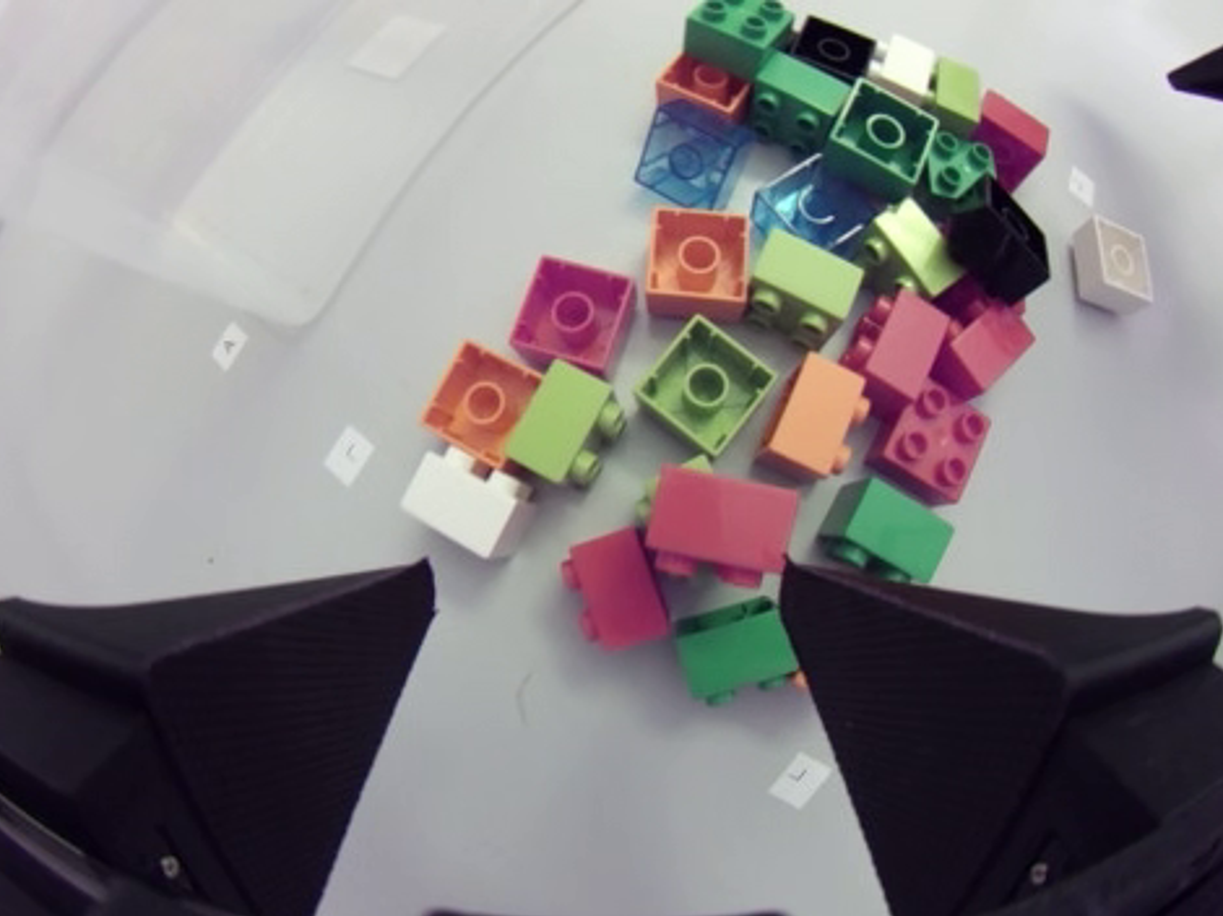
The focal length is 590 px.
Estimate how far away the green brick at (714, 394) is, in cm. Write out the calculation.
Real size ≈ 3.3 cm
Edges: (665, 355), (744, 417)
Apparent size = √((744 - 665)² + (417 - 355)²) = 100 px
Depth = focal length · real size / apparent size = 590 · 3.3 / 100 = 19.5 cm
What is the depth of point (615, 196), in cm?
21.0
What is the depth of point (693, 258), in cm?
18.5
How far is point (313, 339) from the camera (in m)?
0.21
